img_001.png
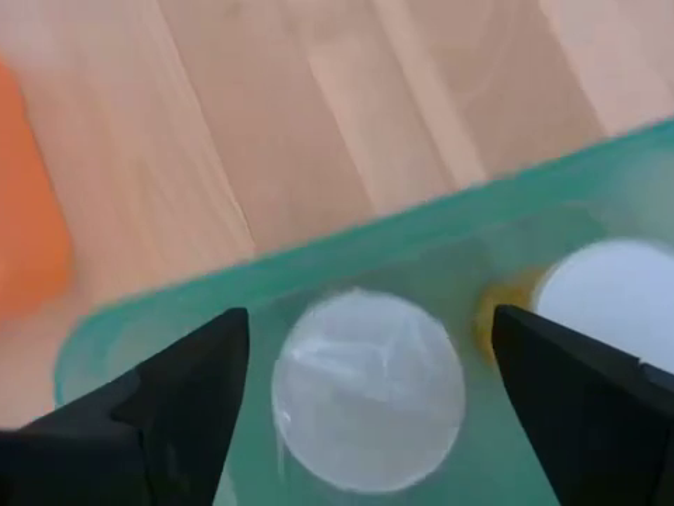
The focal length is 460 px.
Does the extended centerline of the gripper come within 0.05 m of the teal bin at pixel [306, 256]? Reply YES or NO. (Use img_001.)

YES

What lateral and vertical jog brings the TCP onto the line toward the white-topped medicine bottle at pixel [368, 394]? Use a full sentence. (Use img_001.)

Aiming the tool tip at the white-topped medicine bottle at pixel [368, 394] without moving forward requires 0.003 m to the left and 0.009 m down.

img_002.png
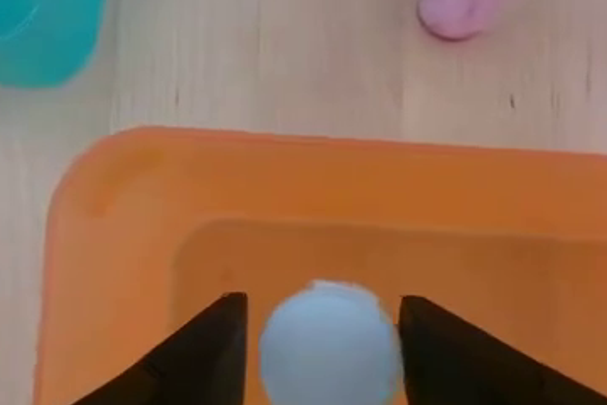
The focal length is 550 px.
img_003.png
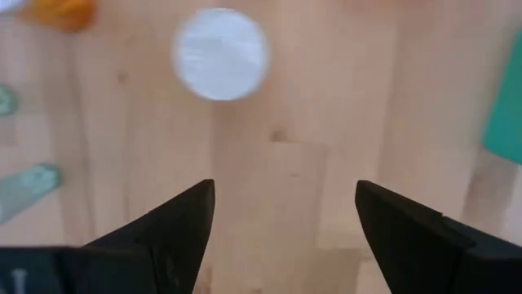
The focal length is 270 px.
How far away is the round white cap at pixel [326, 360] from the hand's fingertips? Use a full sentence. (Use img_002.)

From the fingertips, the distance to the round white cap at pixel [326, 360] comes to 0.014 m.

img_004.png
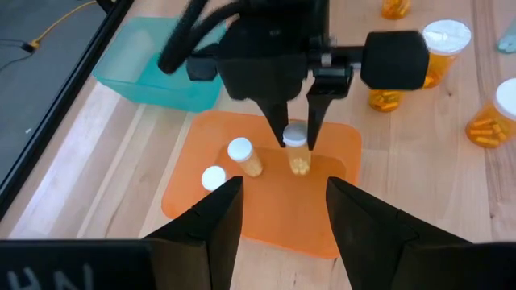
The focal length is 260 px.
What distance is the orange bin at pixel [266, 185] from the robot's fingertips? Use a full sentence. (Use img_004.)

Measured at the fingertips, my distance to the orange bin at pixel [266, 185] is 0.216 m.

